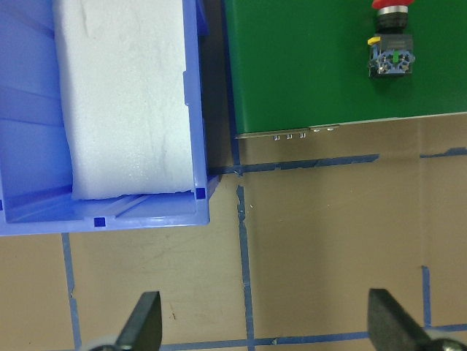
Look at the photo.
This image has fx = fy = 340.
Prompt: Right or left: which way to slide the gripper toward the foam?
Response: Left.

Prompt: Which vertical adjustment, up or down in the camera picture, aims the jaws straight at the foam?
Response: Up.

